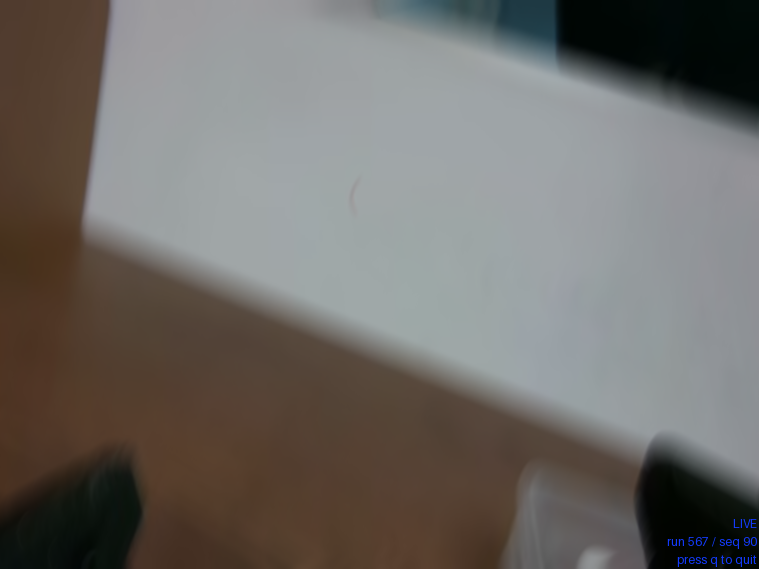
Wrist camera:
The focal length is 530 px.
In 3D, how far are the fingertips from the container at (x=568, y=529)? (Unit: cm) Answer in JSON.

{"answer_cm": 28.0}

